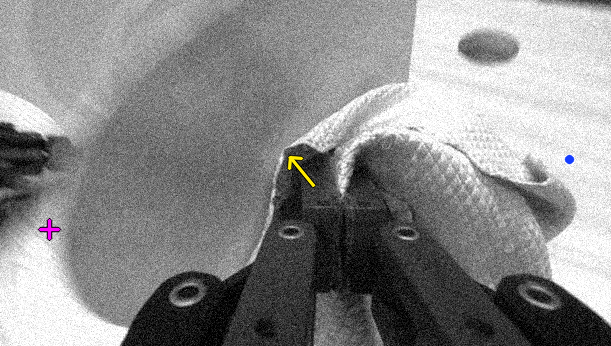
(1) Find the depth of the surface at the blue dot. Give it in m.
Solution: Close to 0.208 m.
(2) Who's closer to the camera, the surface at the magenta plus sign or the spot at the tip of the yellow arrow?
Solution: The spot at the tip of the yellow arrow is nearer the lens.
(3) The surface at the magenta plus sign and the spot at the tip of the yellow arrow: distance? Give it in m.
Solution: Close to 0.267 m.
